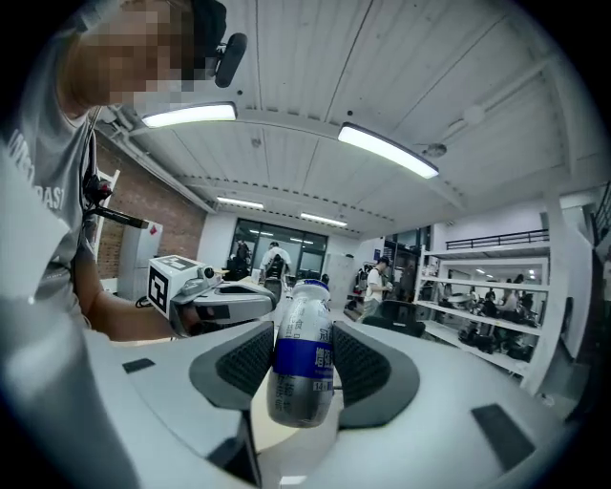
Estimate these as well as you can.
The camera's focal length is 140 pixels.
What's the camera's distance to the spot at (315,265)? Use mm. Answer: The distance from the camera to the spot at (315,265) is 5352 millimeters.
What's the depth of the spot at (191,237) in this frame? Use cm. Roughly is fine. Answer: The z-distance from the camera to the spot at (191,237) is 408 centimeters.
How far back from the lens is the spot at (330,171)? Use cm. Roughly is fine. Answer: In camera coordinates, the spot at (330,171) has a depth of 228 centimeters.
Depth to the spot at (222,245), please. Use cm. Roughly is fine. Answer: The z-distance from the camera to the spot at (222,245) is 476 centimeters.
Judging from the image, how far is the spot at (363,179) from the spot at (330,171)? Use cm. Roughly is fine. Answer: The actual distance between the spot at (363,179) and the spot at (330,171) is close to 59 centimeters.
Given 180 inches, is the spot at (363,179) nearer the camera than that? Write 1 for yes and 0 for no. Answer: 1
